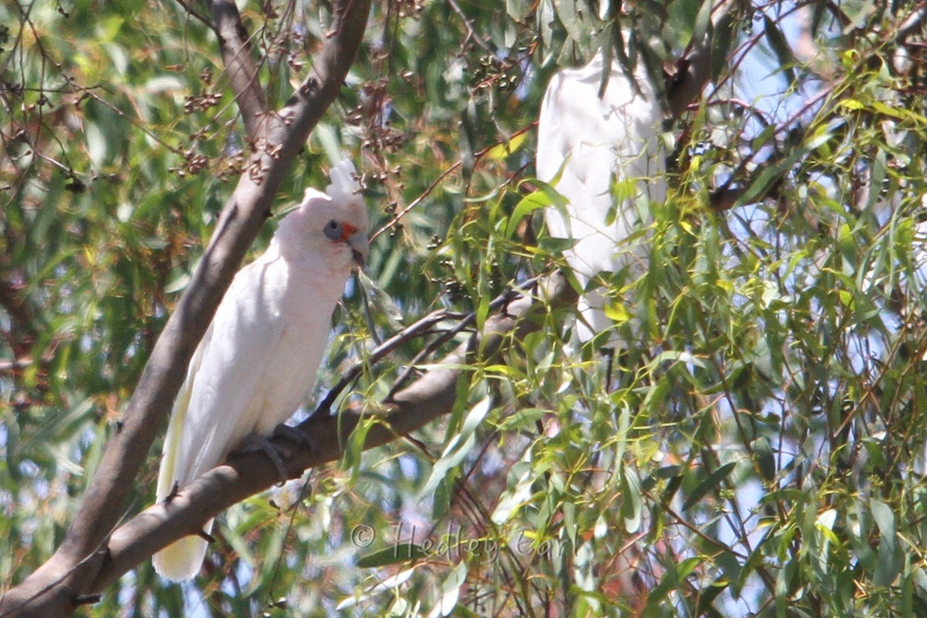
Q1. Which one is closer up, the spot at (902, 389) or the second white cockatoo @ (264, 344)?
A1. spot at (902, 389)

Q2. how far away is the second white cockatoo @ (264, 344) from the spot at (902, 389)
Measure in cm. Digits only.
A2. 68.4

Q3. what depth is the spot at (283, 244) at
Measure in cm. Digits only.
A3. 166.8

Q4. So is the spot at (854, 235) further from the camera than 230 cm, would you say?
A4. no

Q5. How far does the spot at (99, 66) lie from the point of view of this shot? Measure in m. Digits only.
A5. 1.754

